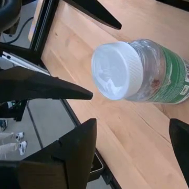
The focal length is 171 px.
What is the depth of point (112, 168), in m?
0.303
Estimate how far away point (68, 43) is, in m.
0.451
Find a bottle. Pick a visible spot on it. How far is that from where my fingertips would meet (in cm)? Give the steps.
Where the fingertips would meet: at (135, 124), depth ≈ 10.9 cm
Bottle: at (144, 71), depth ≈ 13.9 cm
Ahead = object depth - fingertip depth = 13.9 - 10.9 = 3.0 cm
Right of the fingertips ≈ 1.1 cm
Down from the fingertips ≈ -3.9 cm
Total distance = √(ahead² + right² + down²) = √(3.0² + 1.1² + (-3.9)²) = 5.0 cm
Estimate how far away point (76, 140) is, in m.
0.074
